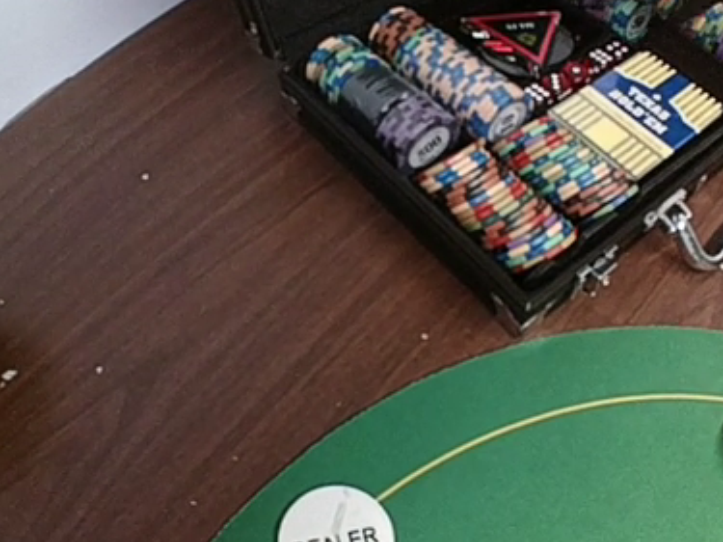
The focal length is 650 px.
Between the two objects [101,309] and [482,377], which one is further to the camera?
[101,309]

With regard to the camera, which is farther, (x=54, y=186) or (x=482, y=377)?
(x=54, y=186)

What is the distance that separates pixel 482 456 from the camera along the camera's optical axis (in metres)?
0.264

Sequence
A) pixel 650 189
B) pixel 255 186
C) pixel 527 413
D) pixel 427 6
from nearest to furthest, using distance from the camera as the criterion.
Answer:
pixel 527 413, pixel 650 189, pixel 255 186, pixel 427 6

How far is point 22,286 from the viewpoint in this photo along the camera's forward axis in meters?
0.334

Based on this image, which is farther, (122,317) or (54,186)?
(54,186)

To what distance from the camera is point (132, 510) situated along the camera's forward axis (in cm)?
26.4

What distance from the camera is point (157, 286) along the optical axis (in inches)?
12.85

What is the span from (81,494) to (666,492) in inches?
10.29

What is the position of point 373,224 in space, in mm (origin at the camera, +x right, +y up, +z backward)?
(6, 24, -337)

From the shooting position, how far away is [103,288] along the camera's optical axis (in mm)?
328

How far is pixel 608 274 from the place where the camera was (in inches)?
12.20

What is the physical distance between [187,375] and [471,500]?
142 millimetres

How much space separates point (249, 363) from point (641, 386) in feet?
0.597

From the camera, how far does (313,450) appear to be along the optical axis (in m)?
0.272

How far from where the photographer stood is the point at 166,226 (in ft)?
1.140

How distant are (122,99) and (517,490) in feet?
1.133

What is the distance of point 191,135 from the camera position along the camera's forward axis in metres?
0.385

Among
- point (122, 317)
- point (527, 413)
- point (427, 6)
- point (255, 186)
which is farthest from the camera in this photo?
point (427, 6)

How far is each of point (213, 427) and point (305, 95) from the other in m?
0.186

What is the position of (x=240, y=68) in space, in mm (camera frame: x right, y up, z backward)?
(-82, 135, -416)

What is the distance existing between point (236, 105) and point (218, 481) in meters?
0.233

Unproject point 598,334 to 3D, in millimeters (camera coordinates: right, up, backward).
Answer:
(112, -30, -291)
